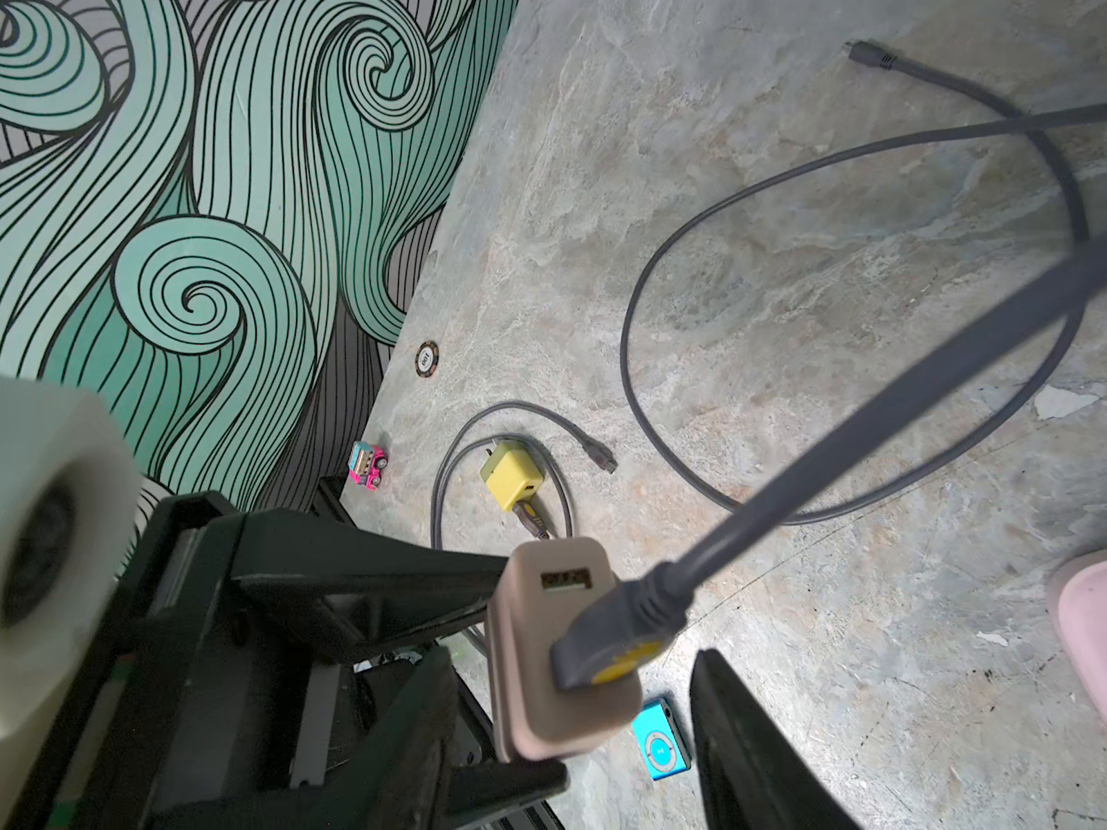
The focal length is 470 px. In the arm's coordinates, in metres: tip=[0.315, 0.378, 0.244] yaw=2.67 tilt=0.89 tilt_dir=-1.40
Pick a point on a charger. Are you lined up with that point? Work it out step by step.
Charger: at (557, 646)
Going straight down, the gripper lands at: (568, 676)
Error right in the picture ~ -0.002 m
Error up in the picture ~ 0.006 m
Picture right, in the arm's axes = (cos(yaw), sin(yaw)) = (cos(2.67), sin(2.67)) = (-0.891, 0.454)
Picture up, in the arm's axes = (-sin(yaw), cos(yaw)) = (-0.454, -0.891)
Move = error right * picture right + error up * picture up = -0.002 * (-0.891, 0.454) + 0.006 * (-0.454, -0.891) = (-0.001, -0.006) m
Goal = tip + move = (0.315, 0.378) + (-0.001, -0.006) = (0.314, 0.372) m
Distance to move = sqrt((-0.001)**2 + (-0.006)**2) = 0.006 m
Lined up (within 0.02 m)? 0.006 < 0.02, so yes
